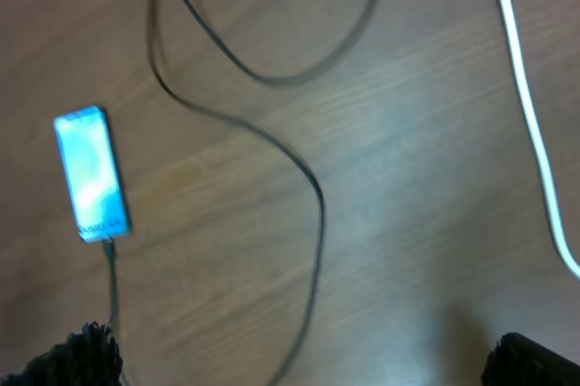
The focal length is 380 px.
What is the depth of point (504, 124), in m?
0.361
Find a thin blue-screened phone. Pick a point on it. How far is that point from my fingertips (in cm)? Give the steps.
Where the fingertips would meet: pixel (311, 351), depth ≈ 9.5 cm
Thin blue-screened phone: pixel (98, 204), depth ≈ 47.2 cm
Forward = object depth - fingertip depth = 47.2 - 9.5 = 37.7 cm
Right of the fingertips ≈ -26.4 cm
Down from the fingertips ≈ -4.2 cm
Straight-line distance = sqrt(forward^2 + right^2 + down^2) = sqrt(37.7^2 + (-26.4)^2 + (-4.2)^2) = 46.2 cm
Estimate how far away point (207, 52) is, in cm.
43.0
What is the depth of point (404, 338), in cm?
40.0
